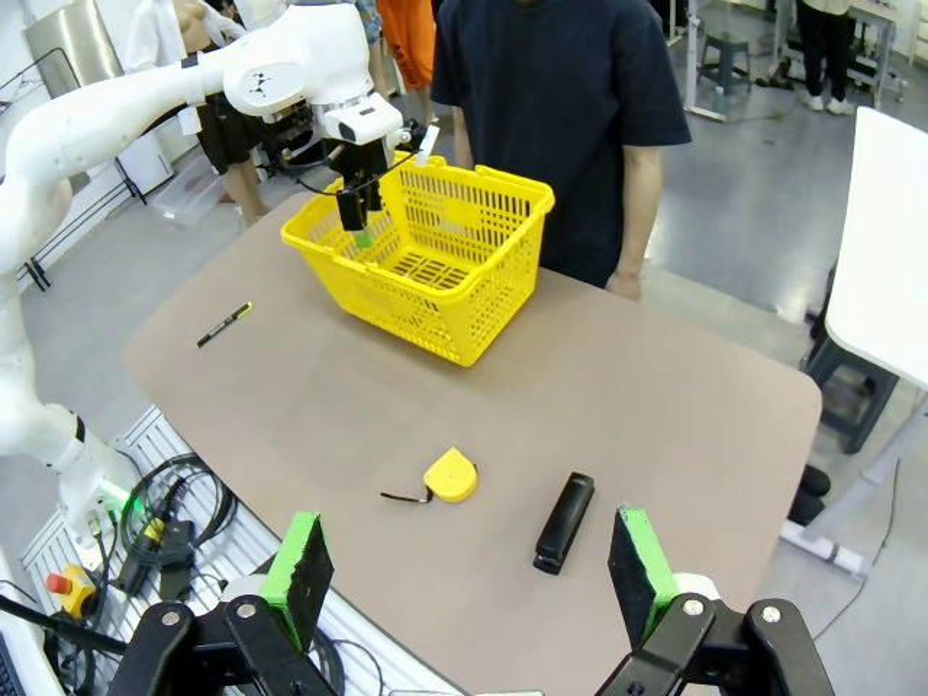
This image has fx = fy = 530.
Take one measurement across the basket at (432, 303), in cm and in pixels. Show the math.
Physical span ≈ 27.4 cm
Edges: (377, 325), (451, 167)
Apparent span = √((451 − 377)² + (325 − 167)²) = 174 px
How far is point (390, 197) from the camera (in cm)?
89.4
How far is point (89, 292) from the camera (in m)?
2.85
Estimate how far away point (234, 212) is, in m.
3.02
